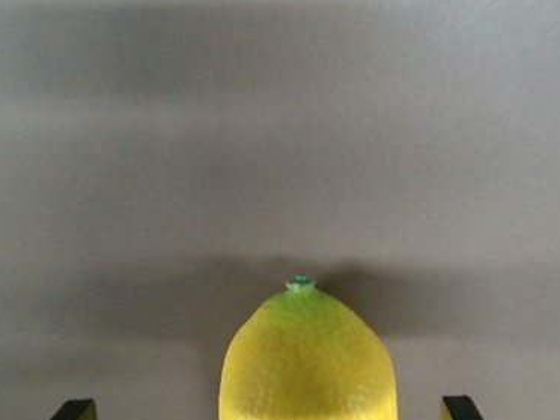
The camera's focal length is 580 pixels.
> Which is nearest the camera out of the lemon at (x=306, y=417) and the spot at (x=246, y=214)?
lemon at (x=306, y=417)
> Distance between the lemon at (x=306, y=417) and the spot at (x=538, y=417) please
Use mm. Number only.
114
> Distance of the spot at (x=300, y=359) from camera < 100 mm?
No
